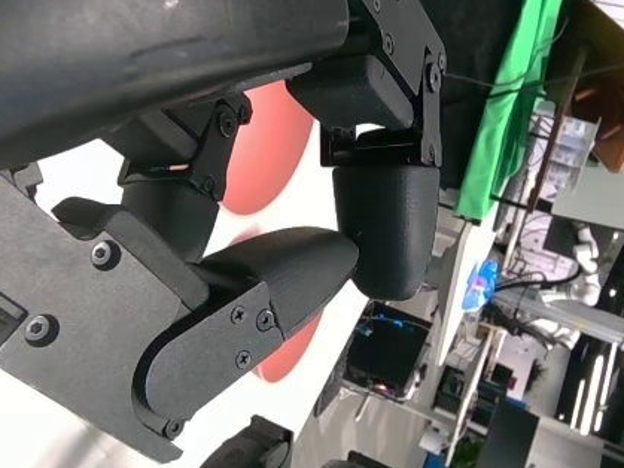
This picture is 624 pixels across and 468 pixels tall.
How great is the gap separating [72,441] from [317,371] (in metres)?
0.47

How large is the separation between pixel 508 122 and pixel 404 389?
185.4 cm

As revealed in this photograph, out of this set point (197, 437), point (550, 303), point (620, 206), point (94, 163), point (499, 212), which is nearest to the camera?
point (94, 163)

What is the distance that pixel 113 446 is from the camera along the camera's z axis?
40.5 cm

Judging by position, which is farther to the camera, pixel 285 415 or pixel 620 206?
pixel 620 206

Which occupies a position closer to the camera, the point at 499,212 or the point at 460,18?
the point at 460,18

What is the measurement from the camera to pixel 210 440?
1.801ft

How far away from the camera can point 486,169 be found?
1.05m

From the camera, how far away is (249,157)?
43.4 cm

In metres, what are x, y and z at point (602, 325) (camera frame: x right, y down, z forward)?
(1.216, 0.385, 2.402)

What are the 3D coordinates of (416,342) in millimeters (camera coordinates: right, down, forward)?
(483, 496, 2727)

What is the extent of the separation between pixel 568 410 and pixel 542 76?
4.94 metres

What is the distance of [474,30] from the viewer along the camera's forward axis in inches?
35.47

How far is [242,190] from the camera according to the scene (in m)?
0.44

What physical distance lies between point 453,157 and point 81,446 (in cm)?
85.9

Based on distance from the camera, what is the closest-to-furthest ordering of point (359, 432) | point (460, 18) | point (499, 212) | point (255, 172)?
point (255, 172) < point (460, 18) < point (499, 212) < point (359, 432)

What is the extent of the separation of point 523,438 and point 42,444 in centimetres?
357.7

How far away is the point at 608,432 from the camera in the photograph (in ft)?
17.18

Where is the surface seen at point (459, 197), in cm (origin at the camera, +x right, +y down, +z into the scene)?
(28.5, -7.1, 112.0)

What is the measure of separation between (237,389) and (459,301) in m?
1.00

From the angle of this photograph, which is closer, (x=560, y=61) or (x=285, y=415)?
(x=285, y=415)

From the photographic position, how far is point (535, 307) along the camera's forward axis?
2.51 meters

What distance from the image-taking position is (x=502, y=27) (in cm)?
88.0
